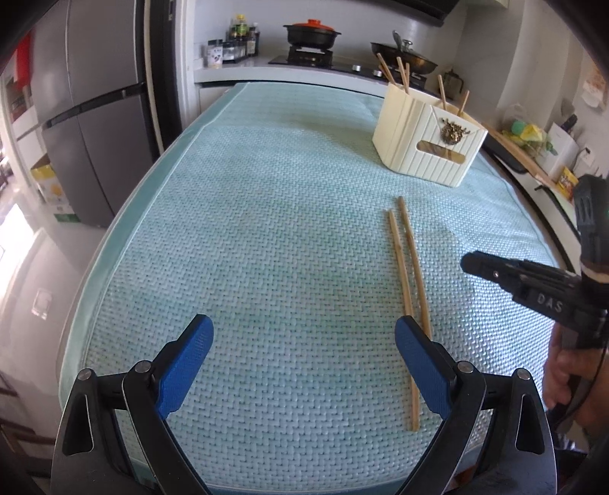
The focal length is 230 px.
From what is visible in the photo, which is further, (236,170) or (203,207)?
(236,170)

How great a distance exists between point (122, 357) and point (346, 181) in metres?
0.312

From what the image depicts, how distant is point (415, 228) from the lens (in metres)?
0.260

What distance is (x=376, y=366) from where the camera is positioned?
0.155 metres

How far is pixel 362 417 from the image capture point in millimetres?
130

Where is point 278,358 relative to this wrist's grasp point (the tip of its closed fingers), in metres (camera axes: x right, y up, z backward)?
(-0.016, -0.040, -0.023)

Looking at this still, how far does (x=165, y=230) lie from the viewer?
0.212 metres

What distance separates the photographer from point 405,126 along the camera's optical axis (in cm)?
27.5

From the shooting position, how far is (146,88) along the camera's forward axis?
0.530m

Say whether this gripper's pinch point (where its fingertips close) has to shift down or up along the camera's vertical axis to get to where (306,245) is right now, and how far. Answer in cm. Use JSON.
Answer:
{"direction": "up", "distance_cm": 4.1}

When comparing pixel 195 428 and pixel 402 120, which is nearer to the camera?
pixel 195 428

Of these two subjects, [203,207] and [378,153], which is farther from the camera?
[378,153]

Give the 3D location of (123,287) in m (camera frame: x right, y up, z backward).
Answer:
(-0.161, -0.032, -0.164)

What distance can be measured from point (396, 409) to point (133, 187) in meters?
1.202

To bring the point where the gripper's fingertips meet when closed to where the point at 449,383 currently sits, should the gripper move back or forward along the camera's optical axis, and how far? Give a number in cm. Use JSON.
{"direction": "back", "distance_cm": 7.2}

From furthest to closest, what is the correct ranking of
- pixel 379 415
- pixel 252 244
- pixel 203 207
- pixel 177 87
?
pixel 177 87
pixel 203 207
pixel 252 244
pixel 379 415

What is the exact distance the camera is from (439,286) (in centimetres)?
21.0

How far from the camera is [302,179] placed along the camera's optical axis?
0.288 m

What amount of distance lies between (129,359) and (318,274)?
0.174 meters

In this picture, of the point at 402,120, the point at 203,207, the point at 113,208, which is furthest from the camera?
the point at 113,208

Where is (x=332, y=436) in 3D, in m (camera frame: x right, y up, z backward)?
(0.020, -0.122, -0.120)

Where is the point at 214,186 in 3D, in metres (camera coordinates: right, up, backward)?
(-0.107, 0.080, -0.264)

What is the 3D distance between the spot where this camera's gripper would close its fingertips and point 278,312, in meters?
0.051

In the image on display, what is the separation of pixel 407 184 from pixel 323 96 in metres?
0.435

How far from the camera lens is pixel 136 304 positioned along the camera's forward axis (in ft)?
0.520

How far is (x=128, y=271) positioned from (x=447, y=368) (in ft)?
0.793

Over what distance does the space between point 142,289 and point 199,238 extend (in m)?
0.074
